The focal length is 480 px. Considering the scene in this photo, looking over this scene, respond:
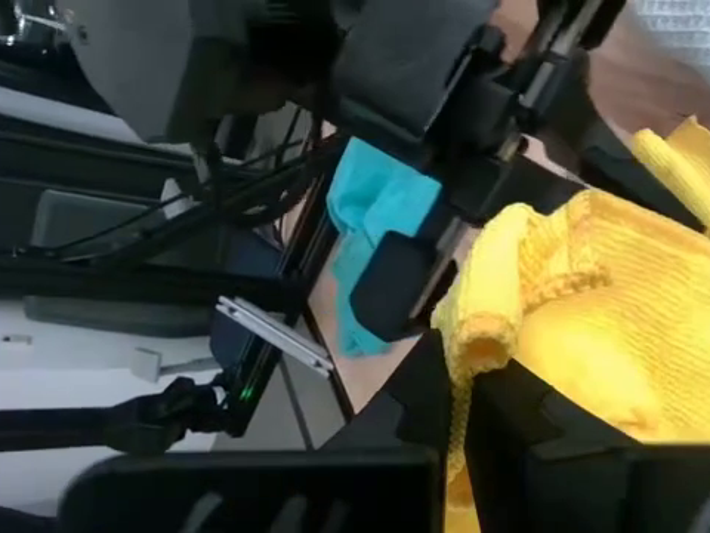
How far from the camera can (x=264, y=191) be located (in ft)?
1.705

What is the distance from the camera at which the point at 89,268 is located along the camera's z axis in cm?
48.9

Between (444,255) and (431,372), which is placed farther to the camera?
(444,255)

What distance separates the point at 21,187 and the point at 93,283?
9.013 ft

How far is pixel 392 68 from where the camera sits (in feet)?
0.514

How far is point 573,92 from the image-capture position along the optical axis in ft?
0.537

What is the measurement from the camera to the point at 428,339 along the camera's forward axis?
97 millimetres

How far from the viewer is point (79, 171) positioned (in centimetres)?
290.5

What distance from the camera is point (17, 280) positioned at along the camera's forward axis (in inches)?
18.57

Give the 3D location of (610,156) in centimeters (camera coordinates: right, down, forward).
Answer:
(10.3, -4.5, 18.3)

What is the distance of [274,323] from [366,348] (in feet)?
0.496

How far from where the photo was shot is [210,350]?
191.2 centimetres

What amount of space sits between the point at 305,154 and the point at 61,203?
1.637 meters

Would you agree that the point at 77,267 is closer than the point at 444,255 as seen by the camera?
No

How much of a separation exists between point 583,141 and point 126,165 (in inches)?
128.17

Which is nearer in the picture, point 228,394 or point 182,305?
point 182,305

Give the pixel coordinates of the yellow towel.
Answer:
[496,304]

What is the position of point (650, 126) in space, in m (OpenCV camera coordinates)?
(0.175, -0.083, 0.265)
